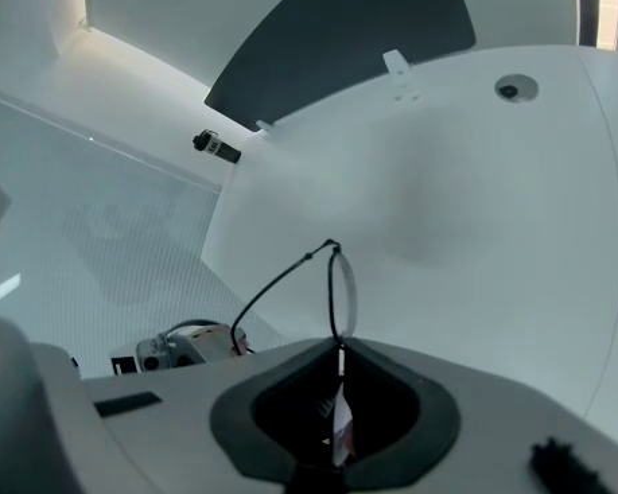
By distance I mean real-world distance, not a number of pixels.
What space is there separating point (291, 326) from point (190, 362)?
215 mm

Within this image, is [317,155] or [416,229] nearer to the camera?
[416,229]

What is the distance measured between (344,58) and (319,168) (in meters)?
0.25

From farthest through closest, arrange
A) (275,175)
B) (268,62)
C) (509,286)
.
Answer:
(275,175) > (268,62) > (509,286)

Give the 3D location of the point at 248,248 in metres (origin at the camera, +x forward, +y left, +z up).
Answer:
(0.590, 0.176, -0.005)

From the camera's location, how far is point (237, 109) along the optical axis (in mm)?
649

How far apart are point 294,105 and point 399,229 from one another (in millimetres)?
538

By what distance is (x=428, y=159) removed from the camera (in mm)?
248

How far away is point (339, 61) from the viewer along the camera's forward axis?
343mm

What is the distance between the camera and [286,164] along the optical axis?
54.7cm

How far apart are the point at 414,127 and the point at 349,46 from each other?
0.23 metres

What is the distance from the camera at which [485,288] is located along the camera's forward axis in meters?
0.17

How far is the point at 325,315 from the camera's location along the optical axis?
33.2 cm

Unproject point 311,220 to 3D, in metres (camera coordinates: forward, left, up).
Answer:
(0.410, -0.005, 0.054)

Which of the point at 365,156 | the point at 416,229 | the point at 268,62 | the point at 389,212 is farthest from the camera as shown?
the point at 268,62

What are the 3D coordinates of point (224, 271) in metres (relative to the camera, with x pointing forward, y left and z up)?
(0.700, 0.296, -0.085)

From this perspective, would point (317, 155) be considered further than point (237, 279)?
No

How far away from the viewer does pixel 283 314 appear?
0.41 metres

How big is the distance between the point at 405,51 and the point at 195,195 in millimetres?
1007

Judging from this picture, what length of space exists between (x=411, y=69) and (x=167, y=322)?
4.560 ft

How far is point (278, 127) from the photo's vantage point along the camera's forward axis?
0.67 meters

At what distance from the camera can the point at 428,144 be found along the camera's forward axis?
251 mm

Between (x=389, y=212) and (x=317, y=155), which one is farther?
(x=317, y=155)
